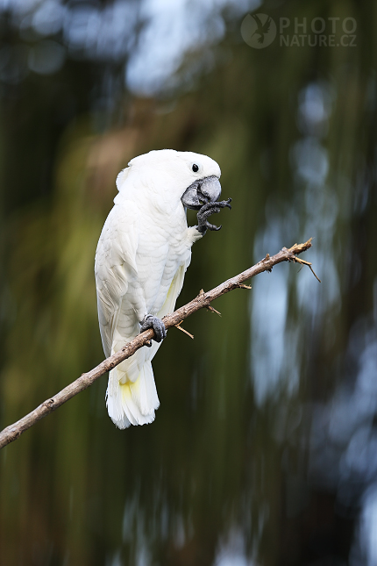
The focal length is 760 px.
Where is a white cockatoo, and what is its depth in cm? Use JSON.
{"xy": [147, 265], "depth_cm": 115.3}
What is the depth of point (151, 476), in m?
1.356
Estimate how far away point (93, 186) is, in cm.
145.6
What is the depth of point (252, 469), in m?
1.330
